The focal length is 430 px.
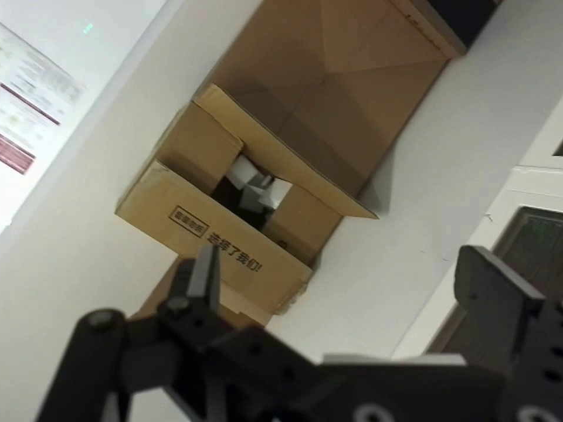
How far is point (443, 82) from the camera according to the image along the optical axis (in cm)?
119.1

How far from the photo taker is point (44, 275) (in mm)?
1181

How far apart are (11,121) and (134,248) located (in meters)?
0.545

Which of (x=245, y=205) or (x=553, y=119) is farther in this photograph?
(x=245, y=205)

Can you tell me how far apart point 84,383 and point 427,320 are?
0.400 meters

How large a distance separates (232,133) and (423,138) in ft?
1.579

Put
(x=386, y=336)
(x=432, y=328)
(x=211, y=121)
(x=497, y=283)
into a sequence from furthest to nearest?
1. (x=211, y=121)
2. (x=386, y=336)
3. (x=432, y=328)
4. (x=497, y=283)

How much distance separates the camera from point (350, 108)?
115.1 cm

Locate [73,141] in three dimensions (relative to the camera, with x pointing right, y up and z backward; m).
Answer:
(-0.585, 0.196, -1.178)

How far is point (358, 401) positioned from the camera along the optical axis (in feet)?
0.248

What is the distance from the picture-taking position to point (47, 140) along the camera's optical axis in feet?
4.210

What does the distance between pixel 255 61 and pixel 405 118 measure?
439mm

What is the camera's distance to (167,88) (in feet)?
3.950

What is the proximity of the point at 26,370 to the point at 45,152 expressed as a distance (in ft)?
2.135

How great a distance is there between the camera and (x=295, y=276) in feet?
3.660

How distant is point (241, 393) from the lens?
0.313ft

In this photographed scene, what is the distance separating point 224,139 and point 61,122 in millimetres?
580

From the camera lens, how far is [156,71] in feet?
3.920

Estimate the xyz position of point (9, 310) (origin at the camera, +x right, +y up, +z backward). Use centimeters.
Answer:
(-76.5, -28.2, -116.5)

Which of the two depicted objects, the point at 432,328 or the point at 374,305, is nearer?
the point at 432,328

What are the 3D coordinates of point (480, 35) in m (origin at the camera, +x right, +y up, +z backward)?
(0.523, 0.465, -1.177)

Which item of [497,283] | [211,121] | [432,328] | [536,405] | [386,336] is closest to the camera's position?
[536,405]

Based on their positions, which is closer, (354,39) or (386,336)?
(386,336)
